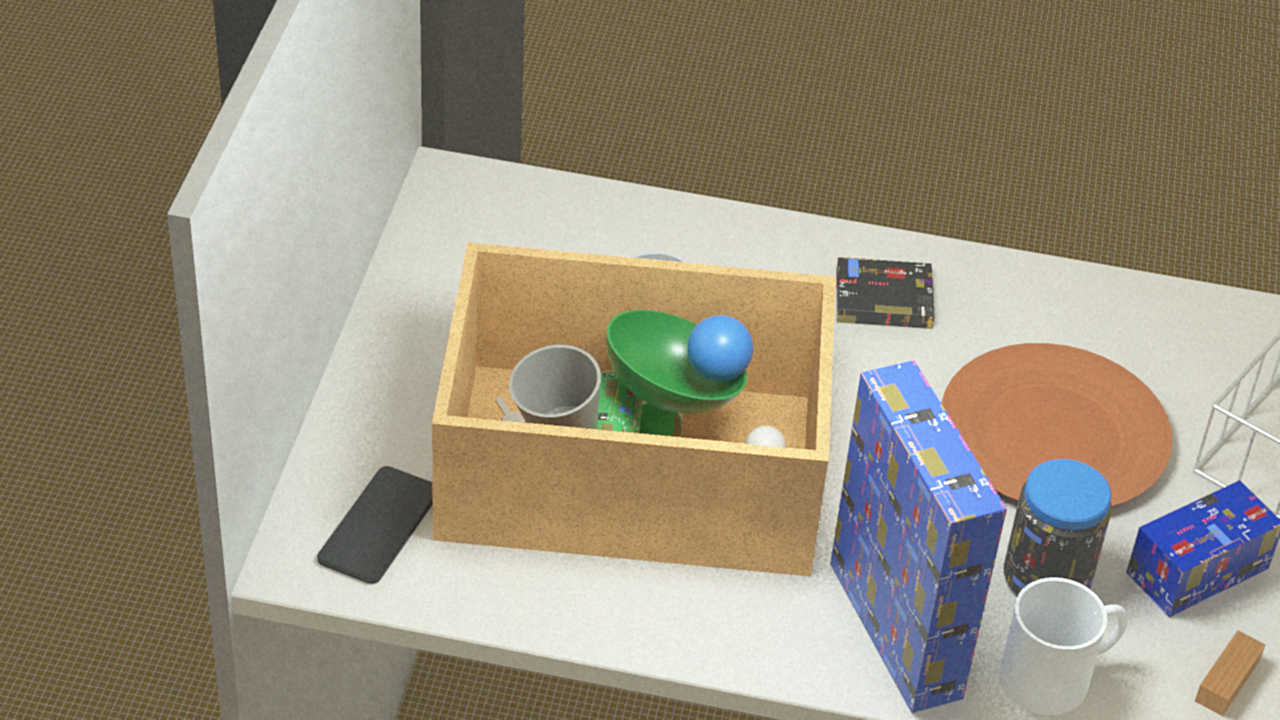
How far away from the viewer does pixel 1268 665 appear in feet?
8.14

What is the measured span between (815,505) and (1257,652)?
452mm

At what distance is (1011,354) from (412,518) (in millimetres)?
684

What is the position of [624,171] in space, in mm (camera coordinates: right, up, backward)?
(-27, 322, -4331)

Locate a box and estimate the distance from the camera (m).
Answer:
[1204,548], 2.490 m

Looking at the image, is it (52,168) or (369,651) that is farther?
(52,168)

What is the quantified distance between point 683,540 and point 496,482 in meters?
0.20

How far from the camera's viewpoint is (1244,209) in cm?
434.3

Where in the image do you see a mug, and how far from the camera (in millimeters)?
(1057, 623), 2454 millimeters

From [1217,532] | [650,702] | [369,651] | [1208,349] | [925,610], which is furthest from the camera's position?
[650,702]

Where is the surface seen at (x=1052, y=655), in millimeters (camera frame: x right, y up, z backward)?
(385, -276, -2361)

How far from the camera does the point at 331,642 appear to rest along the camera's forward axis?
298.2 centimetres

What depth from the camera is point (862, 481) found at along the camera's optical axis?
2.41 meters

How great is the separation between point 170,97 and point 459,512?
209.6 cm

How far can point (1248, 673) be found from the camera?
2.45m

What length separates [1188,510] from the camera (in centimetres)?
252.5

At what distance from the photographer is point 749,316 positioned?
262.9 cm

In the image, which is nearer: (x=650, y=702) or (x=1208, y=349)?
(x=1208, y=349)

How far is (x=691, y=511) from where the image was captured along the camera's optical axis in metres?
2.48
